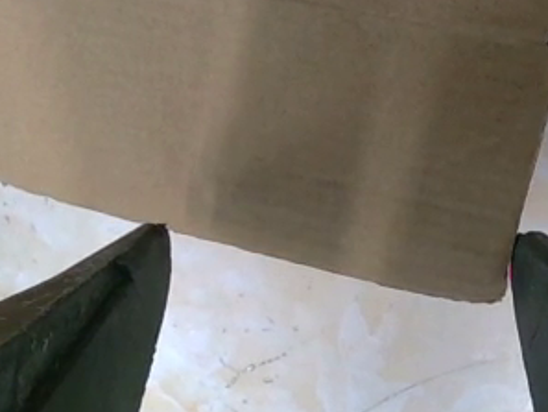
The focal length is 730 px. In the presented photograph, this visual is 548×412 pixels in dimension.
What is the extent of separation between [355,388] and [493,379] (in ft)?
0.162

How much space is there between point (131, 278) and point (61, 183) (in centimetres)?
4.8

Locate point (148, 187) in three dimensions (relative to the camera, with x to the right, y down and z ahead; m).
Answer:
(-0.026, -0.004, 0.159)

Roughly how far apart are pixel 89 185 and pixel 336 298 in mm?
107

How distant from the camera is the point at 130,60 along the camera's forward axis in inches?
5.88

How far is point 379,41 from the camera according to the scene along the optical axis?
0.131 meters

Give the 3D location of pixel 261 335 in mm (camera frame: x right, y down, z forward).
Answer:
(-4, 45, 262)

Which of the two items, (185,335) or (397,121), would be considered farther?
(185,335)

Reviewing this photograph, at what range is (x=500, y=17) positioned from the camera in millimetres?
123

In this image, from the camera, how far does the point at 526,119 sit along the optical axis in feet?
0.419

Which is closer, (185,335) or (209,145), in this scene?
(209,145)

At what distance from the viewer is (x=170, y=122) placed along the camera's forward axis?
0.151 meters

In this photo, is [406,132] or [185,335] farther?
[185,335]

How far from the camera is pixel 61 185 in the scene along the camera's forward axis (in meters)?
0.166

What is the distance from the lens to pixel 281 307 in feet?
0.831

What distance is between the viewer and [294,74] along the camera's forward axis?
139 mm

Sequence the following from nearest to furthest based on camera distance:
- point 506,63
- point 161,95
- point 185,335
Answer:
1. point 506,63
2. point 161,95
3. point 185,335

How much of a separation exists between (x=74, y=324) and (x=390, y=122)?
6.7cm

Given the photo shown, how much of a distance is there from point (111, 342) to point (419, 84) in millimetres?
70

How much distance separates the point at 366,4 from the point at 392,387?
15.9 centimetres

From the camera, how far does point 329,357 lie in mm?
255

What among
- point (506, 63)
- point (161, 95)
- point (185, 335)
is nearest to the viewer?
point (506, 63)

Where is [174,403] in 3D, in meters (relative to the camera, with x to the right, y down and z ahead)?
(-0.038, 0.077, 0.295)
